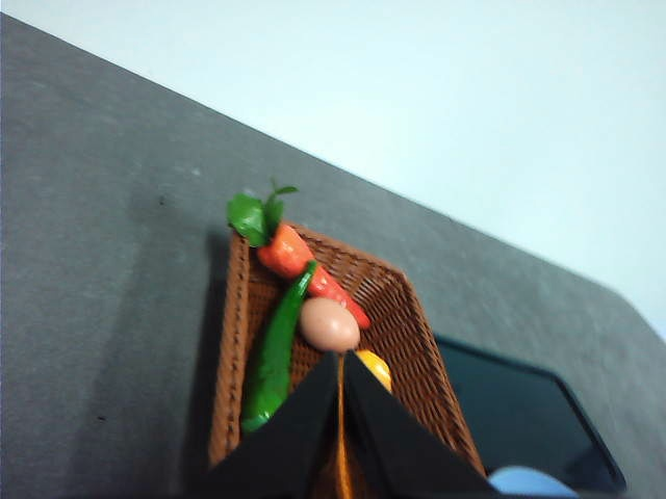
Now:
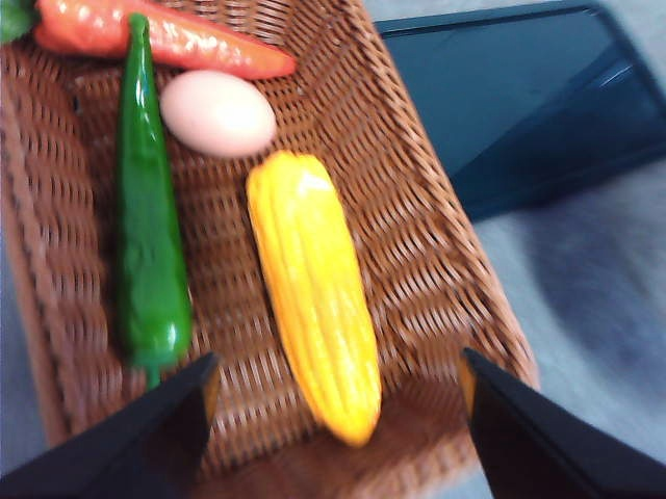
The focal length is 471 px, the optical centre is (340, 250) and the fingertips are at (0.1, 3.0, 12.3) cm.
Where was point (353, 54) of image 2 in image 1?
[410, 326]
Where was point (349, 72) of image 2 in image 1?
[404, 335]
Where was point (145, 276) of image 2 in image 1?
[272, 379]
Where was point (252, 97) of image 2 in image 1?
[351, 321]
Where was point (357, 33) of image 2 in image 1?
[415, 316]
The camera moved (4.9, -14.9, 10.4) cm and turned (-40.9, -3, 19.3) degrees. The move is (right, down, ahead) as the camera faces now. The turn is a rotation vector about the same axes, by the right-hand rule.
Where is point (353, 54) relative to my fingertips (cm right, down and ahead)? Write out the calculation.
Match in image 1: (410, 326)
Lens distortion: small
Without the rotation = (410, 326) rotated by (40.9, 3, -19.3) degrees = (411, -76)
Parallax in y = -76 − 54 = -130 px
Pixels from centre = -76 − 250 = -326 px
Depth = (focal length × move down − pixels from centre × move ahead) ÷ parallax = (471 × (-14.9) − (-326) × 10.4) ÷ (-130) = (-7017.9 − (-3390.4)) ÷ (-130) = -3627.5 ÷ (-130) = 27.9 cm
Right of the camera = (x − centre x) × depth ÷ focal length = (353 − 340) × 27.9 ÷ 471 = 0.8 cm
Down from the camera = (y − centre y) × depth ÷ focal length = (54 − 250) × 27.9 ÷ 471 = -11.6 cm
Offset = (right, down, depth) − fingertips = (0.8, -11.6, 27.9) − (0.1, 3.0, 12.3) = (0.7, -14.6, 15.6) cm
Between the fingers? no
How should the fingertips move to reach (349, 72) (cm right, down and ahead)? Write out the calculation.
Match in image 1: (404, 335)
Lens distortion: small
Without the rotation = (404, 335) rotated by (40.9, 3, -19.3) degrees = (406, -61)
Parallax in y = -61 − 72 = -133 px
Pixels from centre = -61 − 250 = -311 px
Depth = (focal length × move down − pixels from centre × move ahead) ÷ parallax = (471 × (-14.9) − (-311) × 10.4) ÷ (-133) = (-7017.9 − (-3234.4)) ÷ (-133) = -3783.5 ÷ (-133) = 28.4 cm
Right of the camera = (x − centre x) × depth ÷ focal length = (349 − 340) × 28.4 ÷ 471 = 0.5 cm
Down from the camera = (y − centre y) × depth ÷ focal length = (72 − 250) × 28.4 ÷ 471 = -10.7 cm
Offset = (right, down, depth) − fingertips = (0.5, -10.7, 28.4) − (0.1, 3.0, 12.3) = (0.4, -13.7, 16.1) cm
Between the fingers? no
